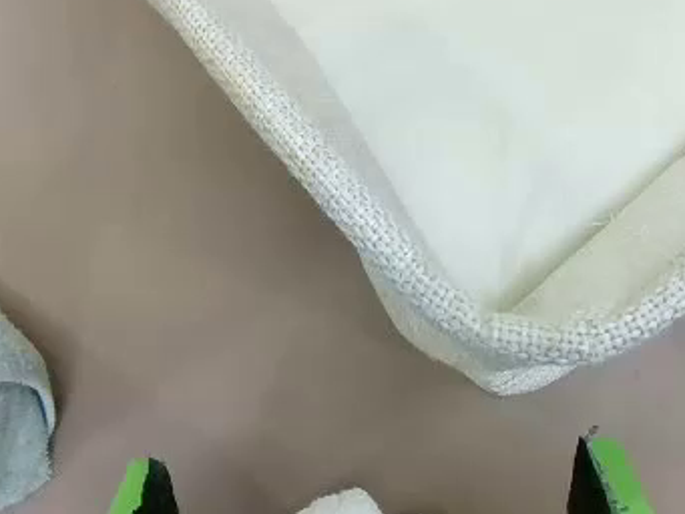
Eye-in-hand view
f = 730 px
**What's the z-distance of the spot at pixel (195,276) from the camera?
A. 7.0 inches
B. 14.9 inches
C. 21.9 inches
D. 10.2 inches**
D

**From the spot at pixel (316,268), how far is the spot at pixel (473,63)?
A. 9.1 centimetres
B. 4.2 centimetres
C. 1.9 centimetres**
A

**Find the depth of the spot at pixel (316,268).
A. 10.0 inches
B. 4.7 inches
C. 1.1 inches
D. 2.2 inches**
A

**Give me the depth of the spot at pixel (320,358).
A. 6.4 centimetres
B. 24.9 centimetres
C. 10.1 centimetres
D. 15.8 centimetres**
B

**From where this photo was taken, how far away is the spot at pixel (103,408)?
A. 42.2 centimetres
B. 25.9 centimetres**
B

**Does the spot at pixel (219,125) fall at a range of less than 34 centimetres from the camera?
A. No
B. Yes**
B

